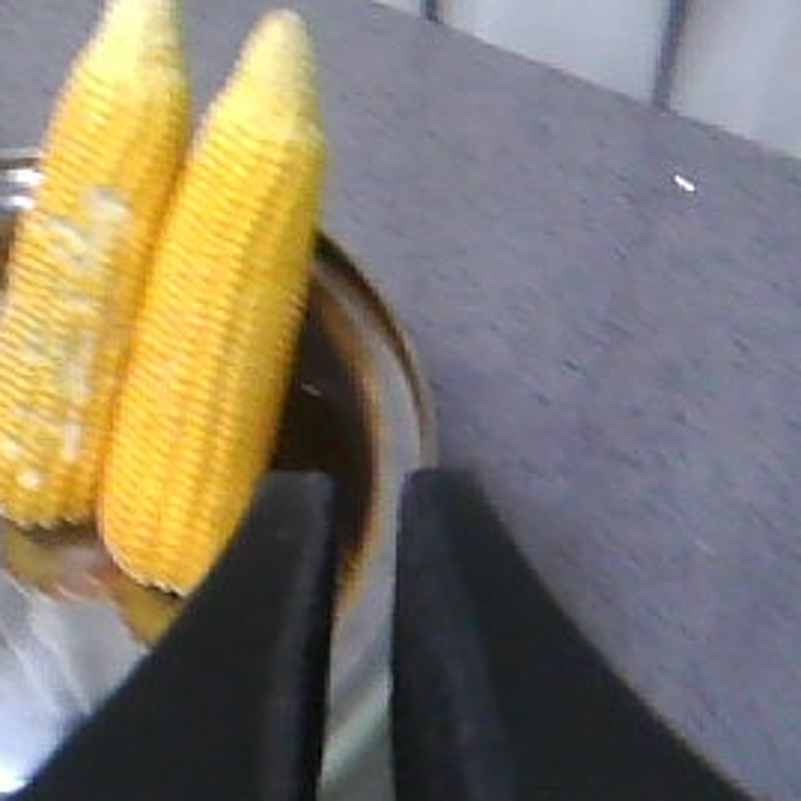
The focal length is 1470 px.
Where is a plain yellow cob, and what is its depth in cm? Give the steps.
Location: (215, 332)
Edges: (156, 583), (293, 16)
Span in the image = √((293 − 156)² + (583 − 16)²) = 583 px
Actual span ≈ 18.0 cm
Distance = focal length × actual span / span in the image = 1470 × 18.0 / 583 = 45.4 cm
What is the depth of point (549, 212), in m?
0.684
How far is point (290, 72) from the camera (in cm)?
43.8
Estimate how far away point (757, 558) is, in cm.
55.3
